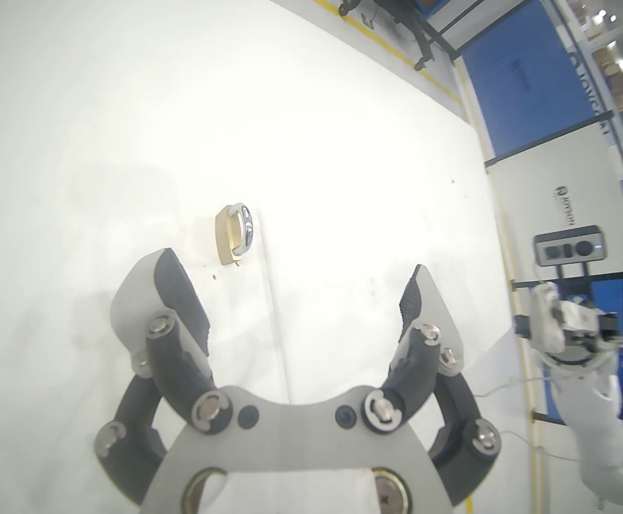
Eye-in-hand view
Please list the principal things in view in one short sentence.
The photograph shows a two-fingered gripper, a padlock on a white surface, a second robotic arm with a camera, and blue and white panels.
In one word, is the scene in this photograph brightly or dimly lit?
Brightly
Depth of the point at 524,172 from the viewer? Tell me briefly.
226.4 cm, roughly.
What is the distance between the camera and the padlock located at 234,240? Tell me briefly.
About 17.7 cm.
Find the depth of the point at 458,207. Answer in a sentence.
It's 51.1 cm away.
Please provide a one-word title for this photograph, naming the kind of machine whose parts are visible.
Robot
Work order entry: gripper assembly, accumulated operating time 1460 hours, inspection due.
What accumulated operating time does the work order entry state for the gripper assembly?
1460 hours
